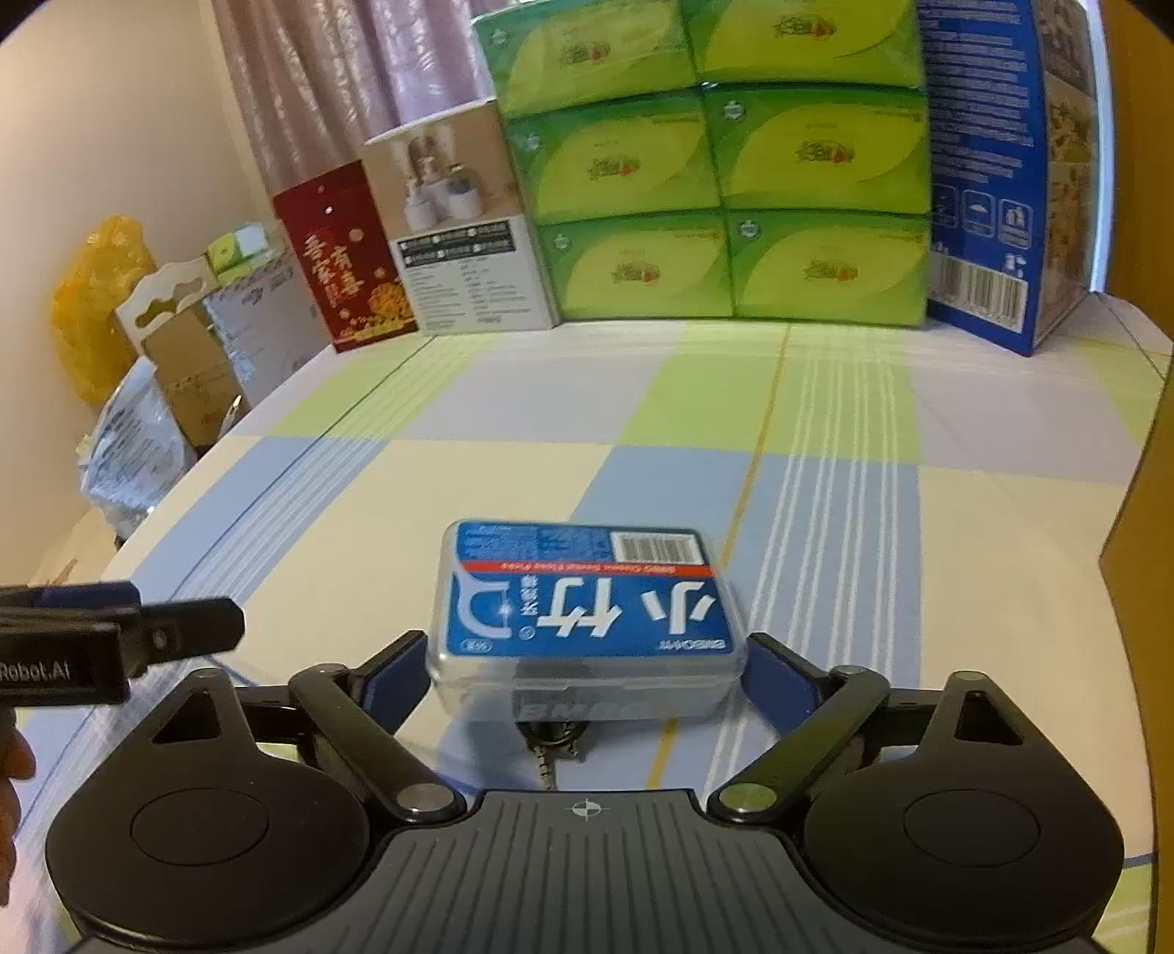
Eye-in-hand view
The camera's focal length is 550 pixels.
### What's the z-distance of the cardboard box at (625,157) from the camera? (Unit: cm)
28.9

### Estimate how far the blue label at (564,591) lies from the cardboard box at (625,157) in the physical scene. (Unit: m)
0.280

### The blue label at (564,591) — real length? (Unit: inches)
2.9

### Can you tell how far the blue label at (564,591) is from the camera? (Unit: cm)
14.5

